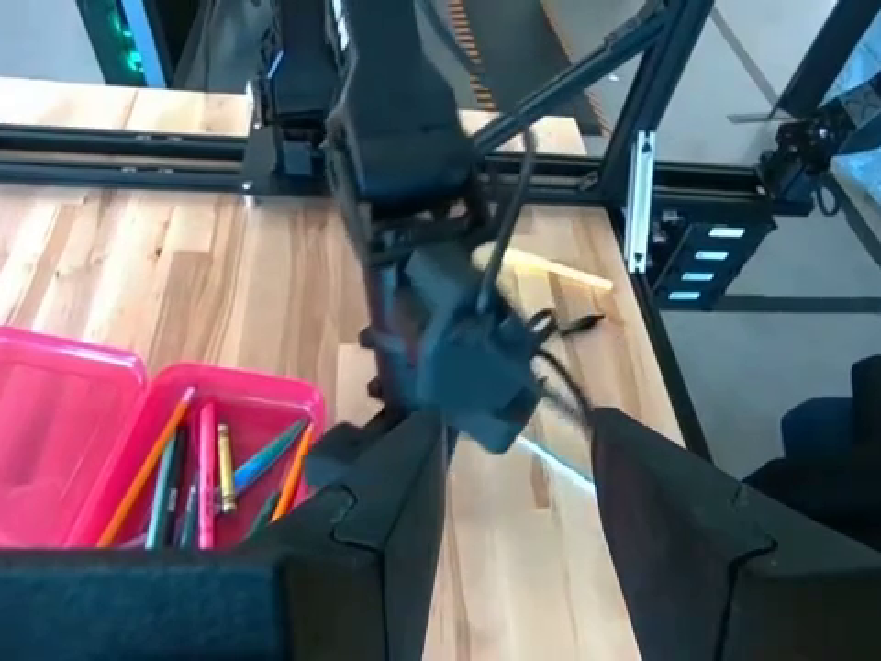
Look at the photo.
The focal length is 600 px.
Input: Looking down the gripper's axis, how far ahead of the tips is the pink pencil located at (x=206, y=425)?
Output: 12.9 inches
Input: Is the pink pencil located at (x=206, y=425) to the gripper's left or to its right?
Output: Left
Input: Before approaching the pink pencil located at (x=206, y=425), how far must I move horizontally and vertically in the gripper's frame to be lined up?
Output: Left 9.0 inches, down 6.9 inches
